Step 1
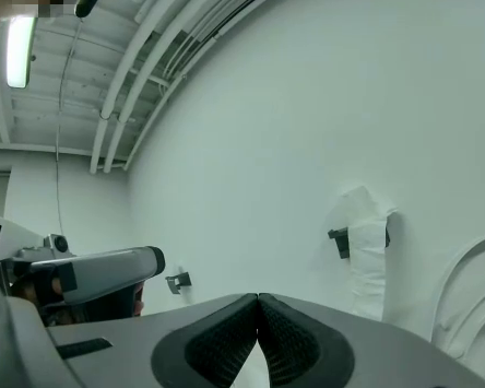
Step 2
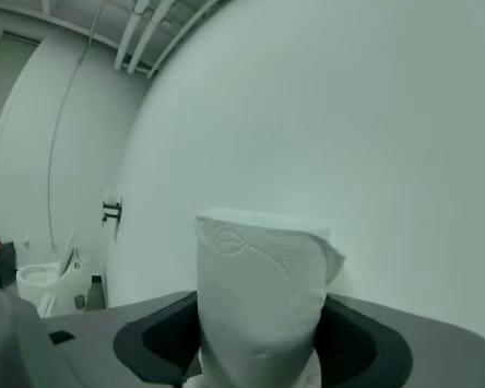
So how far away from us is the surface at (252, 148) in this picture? About 202 mm from the camera.
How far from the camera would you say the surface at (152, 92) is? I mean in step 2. Around 1276 mm.
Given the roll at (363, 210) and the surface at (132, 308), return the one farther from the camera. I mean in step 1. My answer is the roll at (363, 210).
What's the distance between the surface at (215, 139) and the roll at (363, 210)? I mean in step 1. Estimated: 806 mm.
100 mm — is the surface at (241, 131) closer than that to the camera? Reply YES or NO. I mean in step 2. NO
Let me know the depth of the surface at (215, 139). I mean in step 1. 928 mm.
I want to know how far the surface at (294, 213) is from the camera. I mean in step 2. It's about 142 mm away.
